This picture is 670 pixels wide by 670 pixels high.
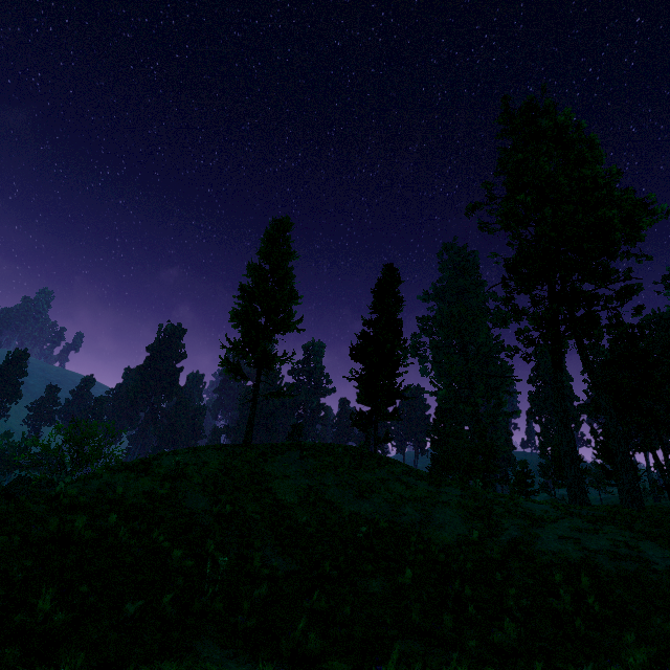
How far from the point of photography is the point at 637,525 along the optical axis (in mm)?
14320

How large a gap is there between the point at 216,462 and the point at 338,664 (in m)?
12.1

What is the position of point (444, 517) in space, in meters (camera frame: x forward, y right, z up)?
(14.05, 4.59, -7.66)

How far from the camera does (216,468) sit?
14.8 metres

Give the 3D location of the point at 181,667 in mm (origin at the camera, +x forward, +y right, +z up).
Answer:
(4105, -1880, -4073)

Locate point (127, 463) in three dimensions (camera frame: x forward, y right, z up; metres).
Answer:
(14.88, -9.23, -5.69)

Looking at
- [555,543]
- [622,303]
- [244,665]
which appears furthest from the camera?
[622,303]

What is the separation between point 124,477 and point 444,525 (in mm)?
12697

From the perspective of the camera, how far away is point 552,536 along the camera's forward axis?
12.6 metres

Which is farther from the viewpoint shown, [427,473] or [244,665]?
[427,473]

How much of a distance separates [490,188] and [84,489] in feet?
133

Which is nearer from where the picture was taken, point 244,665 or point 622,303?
point 244,665

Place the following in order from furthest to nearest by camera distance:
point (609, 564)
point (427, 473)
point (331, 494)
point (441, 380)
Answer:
1. point (441, 380)
2. point (427, 473)
3. point (331, 494)
4. point (609, 564)

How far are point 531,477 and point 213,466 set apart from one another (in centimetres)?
2570

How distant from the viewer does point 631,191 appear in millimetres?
29984

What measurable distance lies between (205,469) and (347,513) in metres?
6.39

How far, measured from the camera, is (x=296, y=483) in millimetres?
15008

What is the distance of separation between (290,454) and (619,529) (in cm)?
1447

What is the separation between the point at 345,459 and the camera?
1855 centimetres

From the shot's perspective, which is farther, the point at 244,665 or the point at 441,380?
the point at 441,380

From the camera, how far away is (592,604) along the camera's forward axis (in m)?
7.86

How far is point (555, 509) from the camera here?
16297 millimetres

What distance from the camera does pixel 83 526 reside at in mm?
7391
